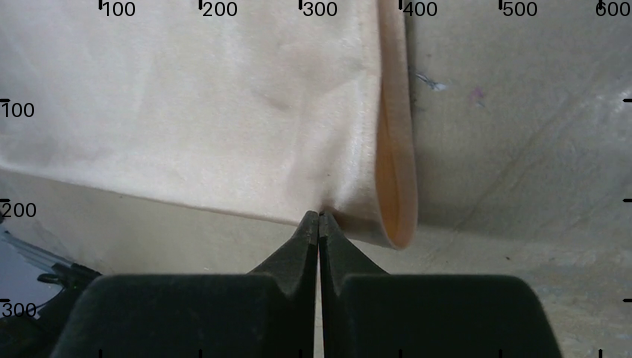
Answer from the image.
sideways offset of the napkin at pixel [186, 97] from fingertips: left by 6 centimetres
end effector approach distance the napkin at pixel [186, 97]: 5 centimetres
